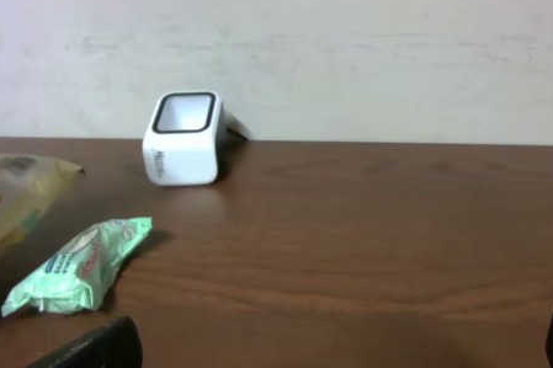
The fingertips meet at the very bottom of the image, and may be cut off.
Does reaching the green packet mean moving the hand left or right?
(A) left
(B) right
-> A
Does the white barcode scanner lie on the left-hand or right-hand side of the gripper?
(A) left
(B) right
-> A
How far ahead of the fingertips is the green packet, measured along the gripper's pointing direction?
(A) 8 centimetres
(B) 12 centimetres
(C) 18 centimetres
-> C
Along the line the hand is pointing, how far ahead of the fingertips does the white barcode scanner lie?
(A) 64 centimetres
(B) 24 centimetres
(C) 14 centimetres
(D) 39 centimetres
-> D
